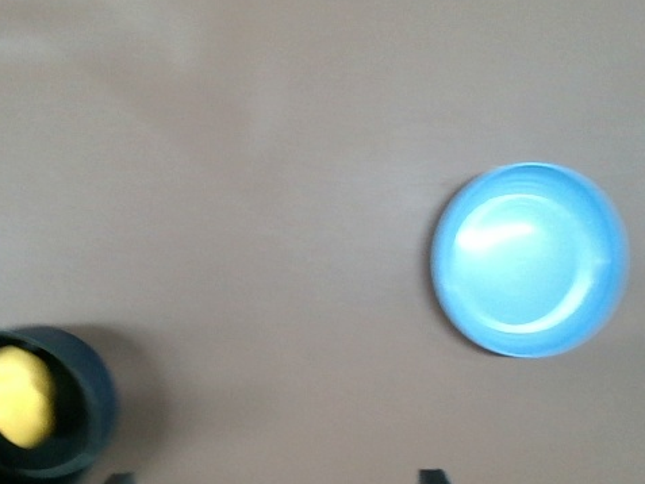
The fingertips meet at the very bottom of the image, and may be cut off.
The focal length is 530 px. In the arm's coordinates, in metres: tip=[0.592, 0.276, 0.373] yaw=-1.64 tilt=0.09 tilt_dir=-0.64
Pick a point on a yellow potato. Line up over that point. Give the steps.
Yellow potato: at (16, 377)
Going straight down, the gripper lands at: (281, 335)
Offset right in the picture ≈ -0.241 m
Offset up in the picture ≈ -0.029 m
Picture right, in the arm's axes = (cos(yaw), sin(yaw)) = (cos(-1.64), sin(-1.64)) = (-0.069, -0.998)
Picture up, in the arm's axes = (-sin(yaw), cos(yaw)) = (0.998, -0.069)
Move = offset right · picture right + offset up · picture up = -0.241 · (-0.069, -0.998) + (-0.029) · (0.998, -0.069) = (-0.012, 0.243) m
New position = tip + move = (0.592, 0.276) + (-0.012, 0.243) = (0.580, 0.519) m
Distance to move = √((-0.012)² + 0.243²) = 0.243 m
Lined up before moving (within 0.02 m)? 0.243 ≥ 0.02, so no
